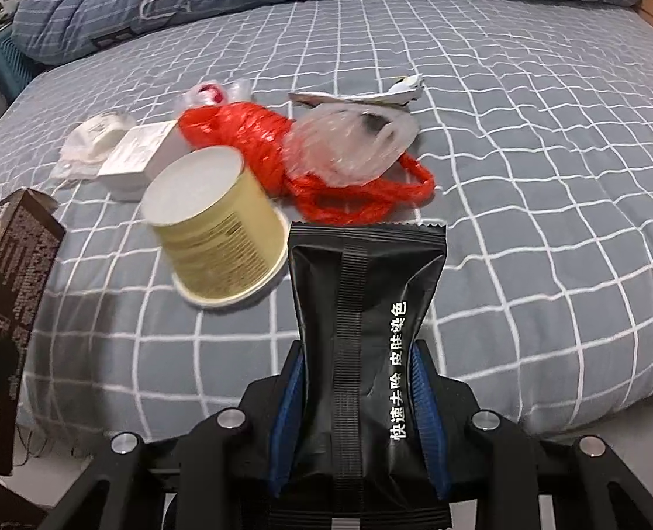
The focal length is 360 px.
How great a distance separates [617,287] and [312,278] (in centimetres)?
21.4

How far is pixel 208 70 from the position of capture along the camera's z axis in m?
0.464

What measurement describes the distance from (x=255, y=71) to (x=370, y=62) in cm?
15.1

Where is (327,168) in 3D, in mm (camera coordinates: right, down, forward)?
(0, -53, 193)

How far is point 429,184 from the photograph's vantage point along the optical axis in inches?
9.72

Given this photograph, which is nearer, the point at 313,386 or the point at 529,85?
the point at 313,386

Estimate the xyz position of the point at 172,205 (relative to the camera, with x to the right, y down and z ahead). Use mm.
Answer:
(-82, -31, 177)

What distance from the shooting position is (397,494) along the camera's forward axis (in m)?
0.078

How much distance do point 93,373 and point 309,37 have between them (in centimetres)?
54.8

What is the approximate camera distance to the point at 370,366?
110 mm

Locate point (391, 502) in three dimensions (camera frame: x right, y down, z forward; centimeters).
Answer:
(1.5, 6.2, 7.8)

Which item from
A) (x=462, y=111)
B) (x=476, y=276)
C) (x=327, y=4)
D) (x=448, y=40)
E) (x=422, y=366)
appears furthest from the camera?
(x=327, y=4)

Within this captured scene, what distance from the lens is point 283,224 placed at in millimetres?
233

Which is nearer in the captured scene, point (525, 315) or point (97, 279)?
point (525, 315)

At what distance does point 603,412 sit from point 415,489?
20.9 cm

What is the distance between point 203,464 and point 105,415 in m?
0.206

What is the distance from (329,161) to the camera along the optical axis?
0.192 meters

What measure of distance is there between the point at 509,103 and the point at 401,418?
360mm

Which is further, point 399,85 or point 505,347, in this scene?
point 399,85

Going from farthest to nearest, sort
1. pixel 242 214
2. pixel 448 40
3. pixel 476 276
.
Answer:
1. pixel 448 40
2. pixel 476 276
3. pixel 242 214

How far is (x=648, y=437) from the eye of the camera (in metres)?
0.483

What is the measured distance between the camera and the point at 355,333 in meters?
0.117

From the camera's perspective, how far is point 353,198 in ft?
0.762
